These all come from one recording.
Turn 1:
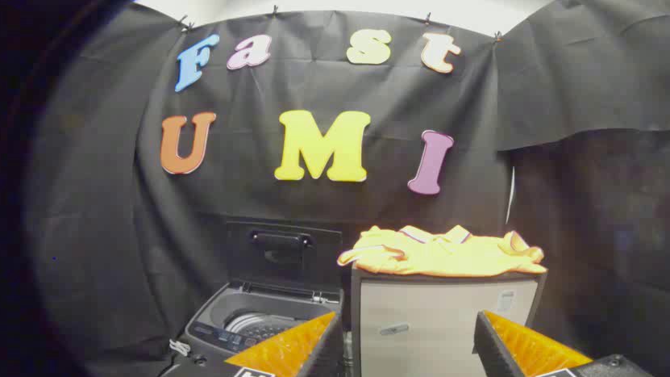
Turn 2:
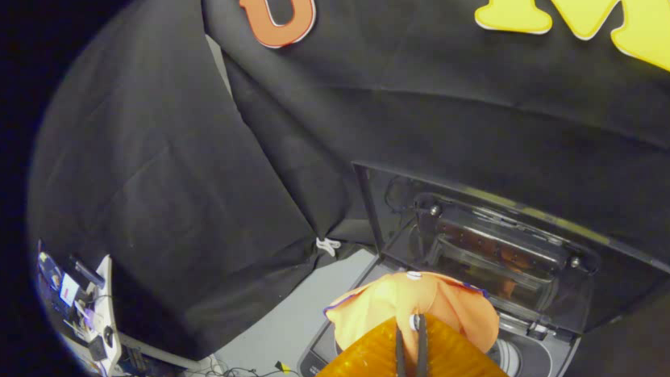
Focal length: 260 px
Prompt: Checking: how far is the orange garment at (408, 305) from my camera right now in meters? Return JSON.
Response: {"answer_m": 0.126}

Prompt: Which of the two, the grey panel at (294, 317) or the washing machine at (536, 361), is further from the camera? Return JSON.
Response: {"answer": "grey panel"}

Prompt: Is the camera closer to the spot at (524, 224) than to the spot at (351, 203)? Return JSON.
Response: {"answer": true}

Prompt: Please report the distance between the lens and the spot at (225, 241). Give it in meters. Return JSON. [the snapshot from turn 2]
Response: {"answer_m": 1.098}

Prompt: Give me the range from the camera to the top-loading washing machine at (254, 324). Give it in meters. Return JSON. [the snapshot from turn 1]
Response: {"answer_m": 0.651}

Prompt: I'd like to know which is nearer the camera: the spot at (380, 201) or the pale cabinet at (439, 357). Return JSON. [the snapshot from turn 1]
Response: {"answer": "pale cabinet at (439, 357)"}

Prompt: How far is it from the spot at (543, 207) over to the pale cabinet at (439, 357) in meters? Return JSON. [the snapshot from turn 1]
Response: {"answer_m": 0.696}

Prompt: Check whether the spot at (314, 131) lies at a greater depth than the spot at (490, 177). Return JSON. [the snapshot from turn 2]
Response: {"answer": true}

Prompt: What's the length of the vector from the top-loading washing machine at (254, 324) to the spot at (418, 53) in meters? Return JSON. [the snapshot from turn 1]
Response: {"answer_m": 1.346}

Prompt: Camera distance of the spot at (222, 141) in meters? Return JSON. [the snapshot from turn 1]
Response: {"answer_m": 1.069}

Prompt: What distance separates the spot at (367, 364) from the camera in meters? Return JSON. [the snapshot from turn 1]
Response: {"answer_m": 0.414}

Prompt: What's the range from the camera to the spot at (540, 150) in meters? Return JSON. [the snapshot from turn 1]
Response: {"answer_m": 0.716}

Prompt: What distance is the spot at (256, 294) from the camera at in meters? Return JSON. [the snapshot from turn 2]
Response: {"answer_m": 1.258}

